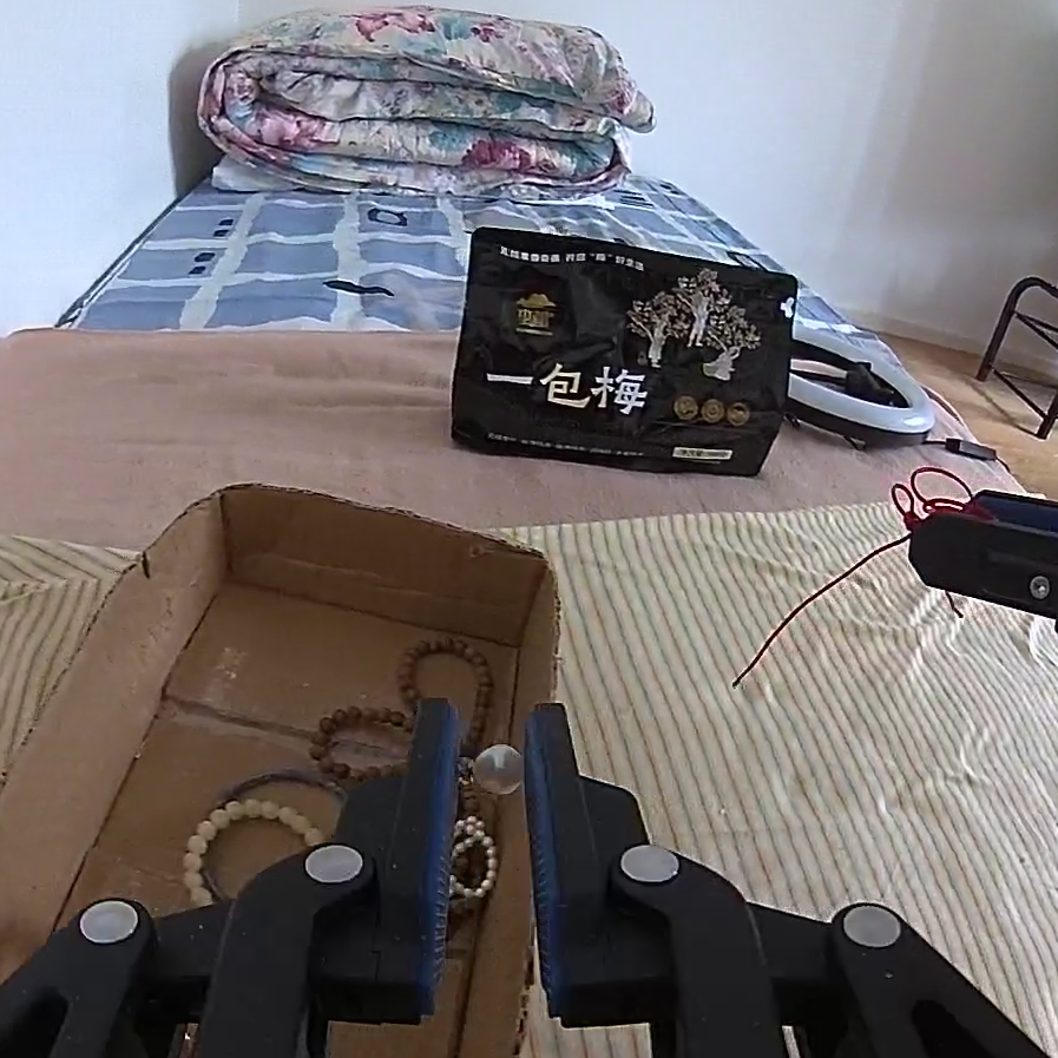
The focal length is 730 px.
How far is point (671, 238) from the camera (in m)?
1.122
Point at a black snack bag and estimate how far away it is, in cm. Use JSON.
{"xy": [618, 373], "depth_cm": 48.2}
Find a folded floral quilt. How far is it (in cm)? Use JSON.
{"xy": [416, 100], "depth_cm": 100.8}
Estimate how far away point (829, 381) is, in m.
0.679
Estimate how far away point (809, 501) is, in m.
0.511
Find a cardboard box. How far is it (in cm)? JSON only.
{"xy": [57, 725], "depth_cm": 22.3}
